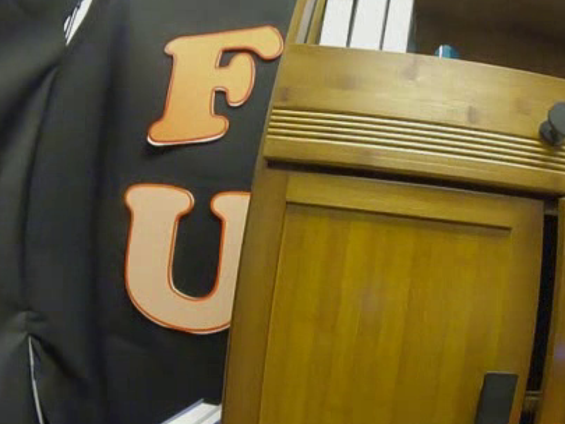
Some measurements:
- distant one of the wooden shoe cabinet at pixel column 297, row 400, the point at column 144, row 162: point at column 144, row 162
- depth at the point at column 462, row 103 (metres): 0.40
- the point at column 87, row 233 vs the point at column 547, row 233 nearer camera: point at column 547, row 233
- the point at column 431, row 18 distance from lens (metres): 0.84
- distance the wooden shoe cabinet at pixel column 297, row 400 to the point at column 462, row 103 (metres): 0.35
